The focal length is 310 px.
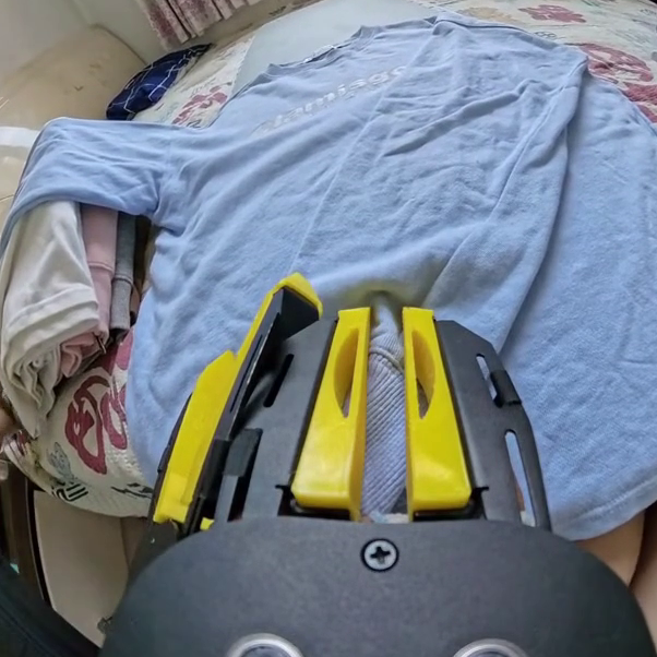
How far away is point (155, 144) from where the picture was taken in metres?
0.407

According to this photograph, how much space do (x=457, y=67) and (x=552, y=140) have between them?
17.6 centimetres

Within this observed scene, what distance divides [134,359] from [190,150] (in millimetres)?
317

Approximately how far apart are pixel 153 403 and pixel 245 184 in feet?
0.792

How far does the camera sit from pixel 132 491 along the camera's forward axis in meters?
0.299

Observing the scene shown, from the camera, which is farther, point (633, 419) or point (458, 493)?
point (633, 419)

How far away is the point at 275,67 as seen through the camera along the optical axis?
1.514ft

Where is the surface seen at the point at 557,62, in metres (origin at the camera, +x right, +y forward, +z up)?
(0.254, 0.210, 0.320)

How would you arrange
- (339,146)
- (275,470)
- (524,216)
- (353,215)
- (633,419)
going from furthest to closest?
(339,146) > (353,215) > (524,216) > (633,419) > (275,470)

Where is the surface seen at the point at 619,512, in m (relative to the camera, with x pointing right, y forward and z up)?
(0.151, 0.099, -0.105)

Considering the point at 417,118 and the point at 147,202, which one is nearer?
the point at 417,118

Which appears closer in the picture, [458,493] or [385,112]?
[458,493]

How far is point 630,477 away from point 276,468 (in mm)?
180

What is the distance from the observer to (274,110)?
386 millimetres

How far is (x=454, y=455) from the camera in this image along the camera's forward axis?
0.064 meters

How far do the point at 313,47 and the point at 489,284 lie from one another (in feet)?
2.206

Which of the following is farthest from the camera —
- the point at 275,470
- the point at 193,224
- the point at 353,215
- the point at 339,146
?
the point at 193,224

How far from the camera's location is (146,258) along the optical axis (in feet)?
1.303

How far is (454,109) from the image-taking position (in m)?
0.234

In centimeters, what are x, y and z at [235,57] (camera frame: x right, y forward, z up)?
(-35.8, 77.5, 88.5)

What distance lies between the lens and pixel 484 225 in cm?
18.1

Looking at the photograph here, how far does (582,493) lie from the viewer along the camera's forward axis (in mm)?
111

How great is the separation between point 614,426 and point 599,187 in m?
0.179
